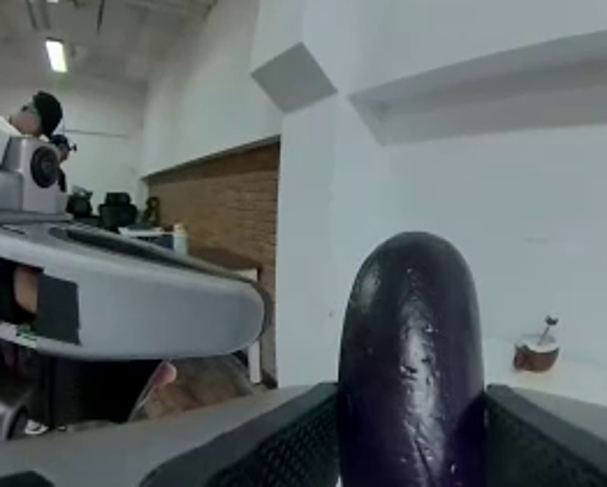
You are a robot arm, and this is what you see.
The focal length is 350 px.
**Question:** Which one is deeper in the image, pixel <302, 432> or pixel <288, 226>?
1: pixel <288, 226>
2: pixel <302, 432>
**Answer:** 1

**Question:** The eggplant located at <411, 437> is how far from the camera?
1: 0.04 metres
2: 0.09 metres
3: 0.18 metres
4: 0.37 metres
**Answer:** 2

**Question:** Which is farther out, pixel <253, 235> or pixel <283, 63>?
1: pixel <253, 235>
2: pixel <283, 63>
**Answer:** 1

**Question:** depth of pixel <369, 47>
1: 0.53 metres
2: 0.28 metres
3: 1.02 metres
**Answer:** 3

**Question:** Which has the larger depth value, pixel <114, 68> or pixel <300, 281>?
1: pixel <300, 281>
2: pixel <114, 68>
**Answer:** 2

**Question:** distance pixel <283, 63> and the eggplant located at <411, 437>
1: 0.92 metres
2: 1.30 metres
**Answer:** 2

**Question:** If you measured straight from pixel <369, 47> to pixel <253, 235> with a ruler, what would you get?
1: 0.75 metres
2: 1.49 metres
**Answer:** 2

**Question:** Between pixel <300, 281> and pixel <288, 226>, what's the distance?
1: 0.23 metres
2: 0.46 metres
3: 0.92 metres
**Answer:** 1

